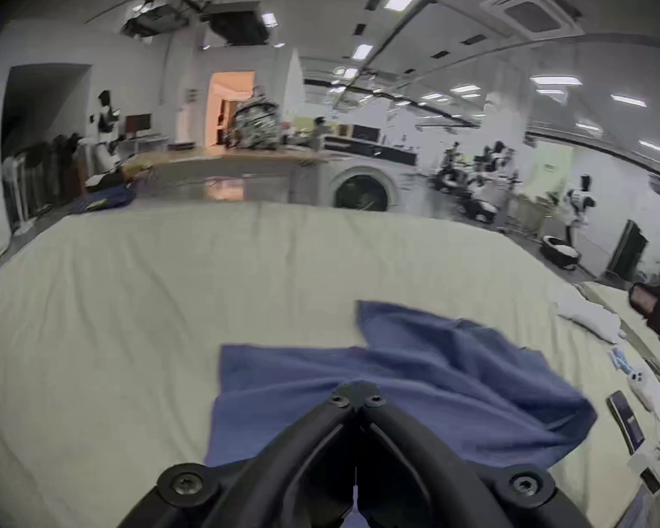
Of the surface at (546, 210) and the surface at (350, 197), the camera is farther from the surface at (546, 210).
Of the surface at (451, 271) and the surface at (452, 365), the camera is farther from the surface at (451, 271).
Of the surface at (261, 147) and the surface at (448, 258), the camera is farther from the surface at (261, 147).
